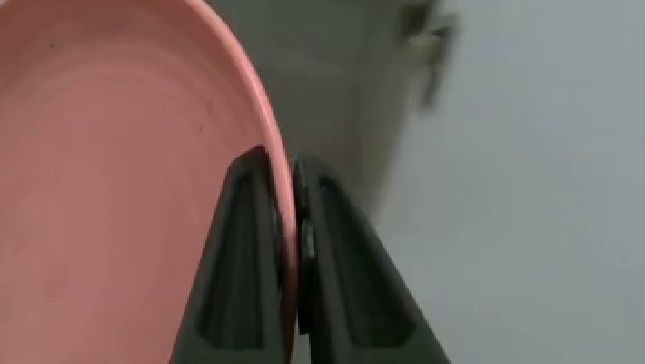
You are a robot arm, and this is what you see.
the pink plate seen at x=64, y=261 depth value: 6 inches
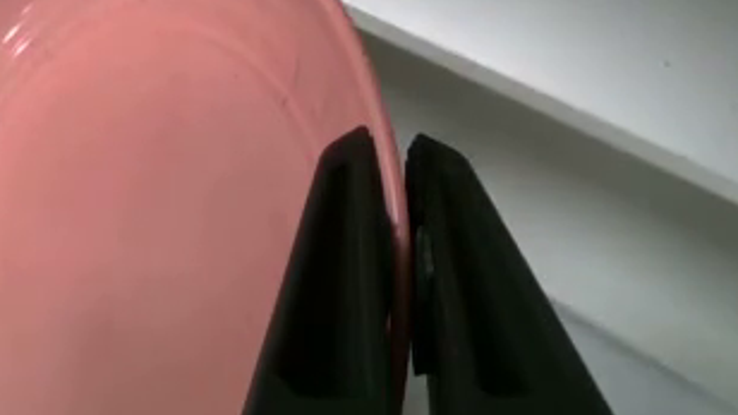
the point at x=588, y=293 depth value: 20 inches
